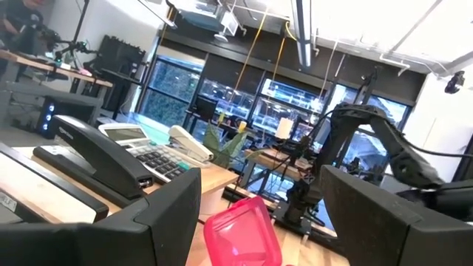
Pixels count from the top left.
Q: Which way must you shift to be aligned with the black stapler at (89, 157): left or right?
A: Left.
Q: how much further does the gripper need to advance to be level with the black stapler at (89, 157)
A: 5.9 inches.
